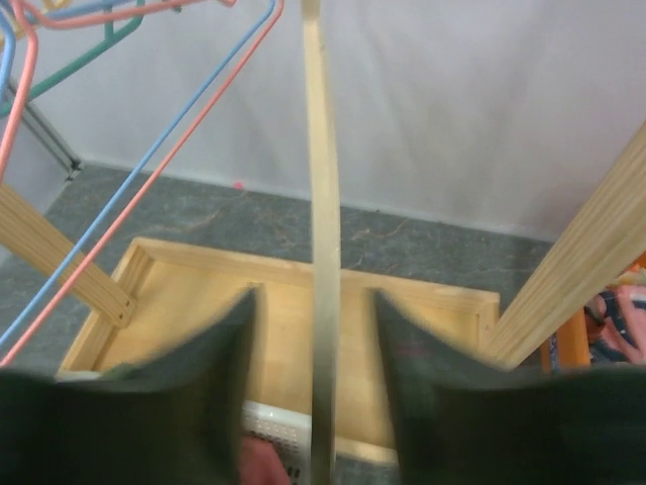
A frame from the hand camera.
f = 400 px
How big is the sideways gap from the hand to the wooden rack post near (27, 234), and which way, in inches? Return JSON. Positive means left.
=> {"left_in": 12.4}
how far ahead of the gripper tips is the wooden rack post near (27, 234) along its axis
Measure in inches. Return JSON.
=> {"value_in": 8.0}
